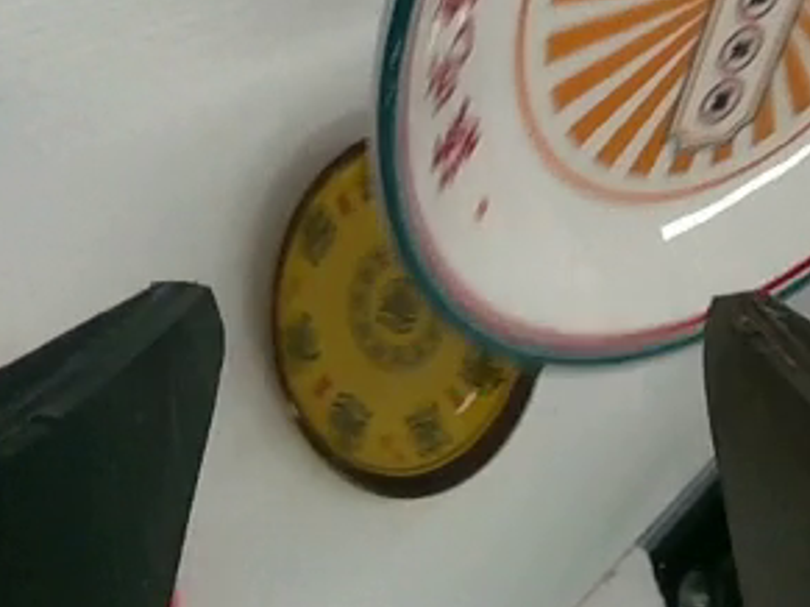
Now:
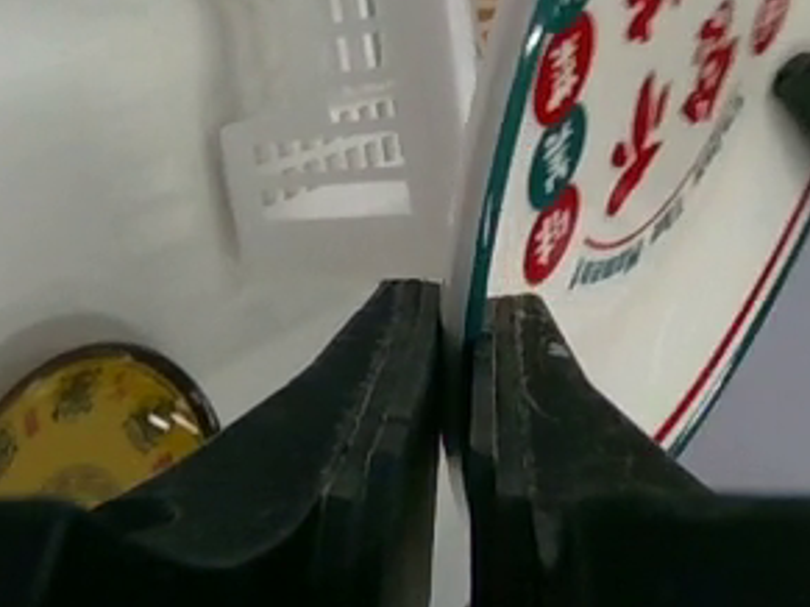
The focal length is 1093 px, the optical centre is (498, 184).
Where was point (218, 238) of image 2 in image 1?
hidden
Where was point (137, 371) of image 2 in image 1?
hidden
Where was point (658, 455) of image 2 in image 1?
on the gripper
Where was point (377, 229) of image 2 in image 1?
hidden
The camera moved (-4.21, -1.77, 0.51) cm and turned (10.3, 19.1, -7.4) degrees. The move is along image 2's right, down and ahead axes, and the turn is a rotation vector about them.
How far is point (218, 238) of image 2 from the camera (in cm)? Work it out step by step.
Match in image 1: hidden, so can't triangulate
Depth by eye ≈ 48.5 cm
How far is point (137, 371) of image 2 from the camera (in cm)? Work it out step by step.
Match in image 1: hidden, so can't triangulate
Depth by eye ≈ 41.9 cm
